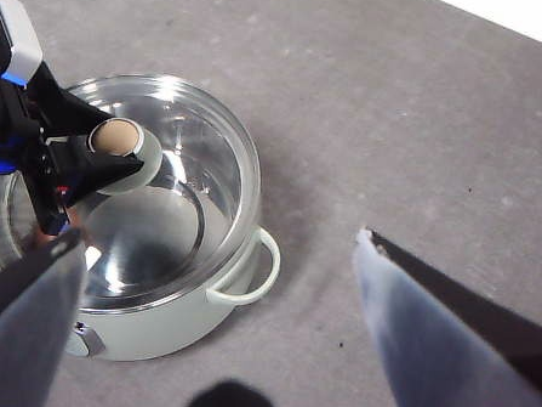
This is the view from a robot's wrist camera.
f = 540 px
Which vertical line of a 3x3 composition grid lies closer to the pot at pixel [189, 326]: left or right? Left
The pot at pixel [189, 326] would linger in the frame longest under a pan in which direction, right or left? Left
